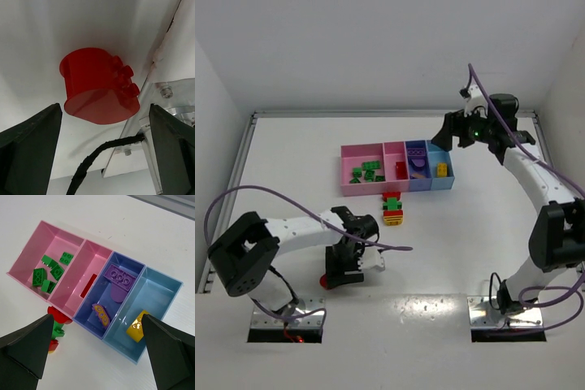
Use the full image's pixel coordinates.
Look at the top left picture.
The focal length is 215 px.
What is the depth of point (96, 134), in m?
0.279
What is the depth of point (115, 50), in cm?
14.7
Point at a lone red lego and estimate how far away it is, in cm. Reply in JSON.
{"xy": [96, 83], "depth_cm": 12.3}
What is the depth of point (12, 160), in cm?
7.6
